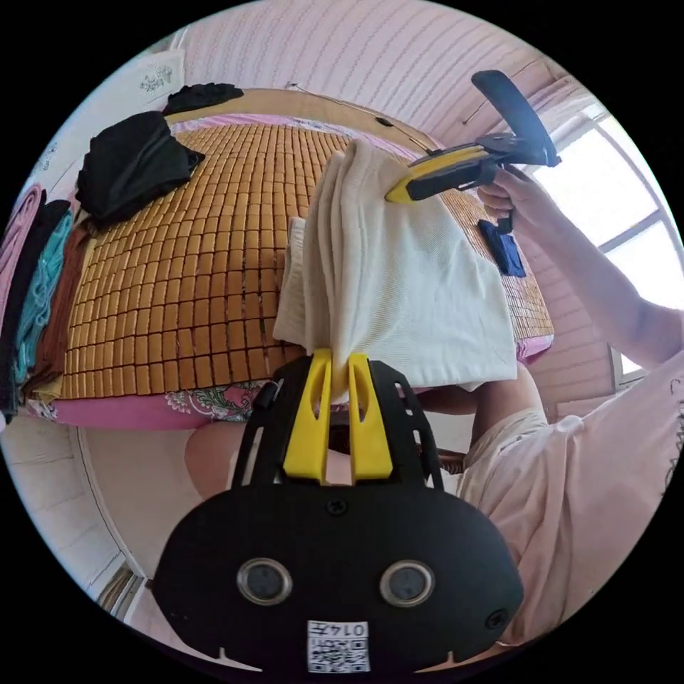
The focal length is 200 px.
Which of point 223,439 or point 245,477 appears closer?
point 245,477

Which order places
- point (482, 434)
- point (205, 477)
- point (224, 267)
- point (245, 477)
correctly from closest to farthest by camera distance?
point (245, 477) < point (205, 477) < point (224, 267) < point (482, 434)

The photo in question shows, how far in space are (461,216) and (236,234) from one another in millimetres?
889

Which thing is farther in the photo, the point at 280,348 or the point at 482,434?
the point at 482,434

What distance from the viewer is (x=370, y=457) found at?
0.211ft

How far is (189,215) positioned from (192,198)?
2.67 inches

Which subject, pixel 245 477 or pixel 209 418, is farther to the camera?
pixel 209 418

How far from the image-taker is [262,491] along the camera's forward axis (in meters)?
0.048

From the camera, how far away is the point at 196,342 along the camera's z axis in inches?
9.76

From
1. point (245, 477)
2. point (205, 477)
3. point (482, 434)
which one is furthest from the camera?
point (482, 434)

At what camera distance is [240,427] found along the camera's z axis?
0.269 m

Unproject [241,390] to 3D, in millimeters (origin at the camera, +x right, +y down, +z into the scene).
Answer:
(-152, 62, 265)

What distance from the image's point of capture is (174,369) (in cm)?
22.9

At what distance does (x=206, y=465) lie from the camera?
21.6 cm

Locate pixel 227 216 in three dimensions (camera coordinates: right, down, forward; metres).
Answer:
(-0.232, -0.259, 0.303)

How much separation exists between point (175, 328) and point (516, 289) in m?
1.183

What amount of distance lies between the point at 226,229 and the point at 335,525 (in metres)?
0.433

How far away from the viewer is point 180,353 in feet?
0.777

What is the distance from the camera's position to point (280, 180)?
1.228 ft

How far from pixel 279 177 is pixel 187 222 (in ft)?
0.834

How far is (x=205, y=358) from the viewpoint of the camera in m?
0.248

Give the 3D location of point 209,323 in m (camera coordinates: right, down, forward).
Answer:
(-0.207, -0.037, 0.262)

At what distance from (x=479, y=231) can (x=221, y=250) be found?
1011mm
